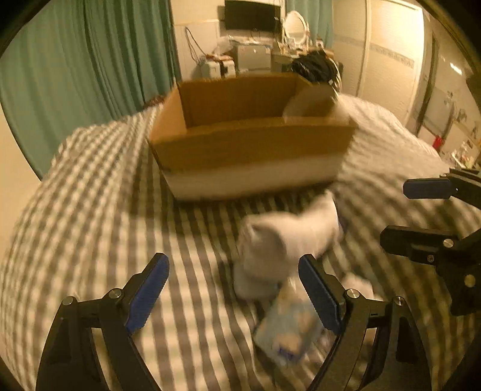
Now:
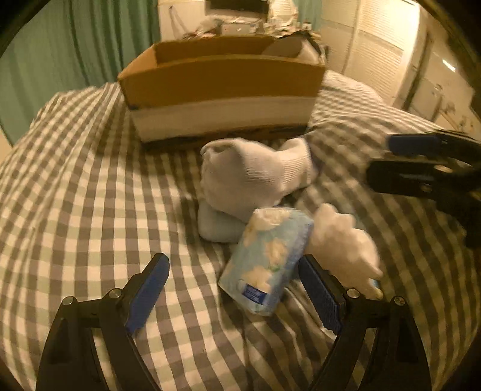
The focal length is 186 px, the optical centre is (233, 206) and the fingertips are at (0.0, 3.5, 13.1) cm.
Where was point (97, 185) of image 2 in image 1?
[137, 252]
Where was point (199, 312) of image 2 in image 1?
[238, 366]
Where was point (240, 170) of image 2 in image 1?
[277, 247]
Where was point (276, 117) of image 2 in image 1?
[306, 176]
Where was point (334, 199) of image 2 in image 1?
[357, 264]
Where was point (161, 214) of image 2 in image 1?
[202, 281]
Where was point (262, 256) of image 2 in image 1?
[294, 324]
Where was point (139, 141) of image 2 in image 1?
[172, 196]
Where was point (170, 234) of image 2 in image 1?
[210, 300]
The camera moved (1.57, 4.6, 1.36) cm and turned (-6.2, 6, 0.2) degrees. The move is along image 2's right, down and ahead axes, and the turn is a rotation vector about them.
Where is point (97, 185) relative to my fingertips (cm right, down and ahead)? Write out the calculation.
Match in image 1: (137, 252)
Lens distortion: too large to triangulate
Estimated depth ≈ 13.5 cm
Right of the camera ≈ -12.5 cm
Down from the camera ≈ -1.9 cm
From the fingertips = (right, down, depth) - fingertips = (-12.5, -1.9, 13.5) - (0.0, 3.5, 13.1) = (-12.5, -5.4, 0.4) cm
Between the fingers? no
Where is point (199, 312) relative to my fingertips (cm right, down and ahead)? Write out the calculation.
Match in image 1: (238, 366)
Lens distortion: too large to triangulate
Estimated depth ≈ 11.4 cm
Right of the camera ≈ -2.4 cm
Down from the camera ≈ 7.5 cm
From the fingertips = (right, down, depth) - fingertips = (-2.4, 7.5, 11.4) - (0.0, 3.5, 13.1) = (-2.4, 4.0, -1.7) cm
Between the fingers? no
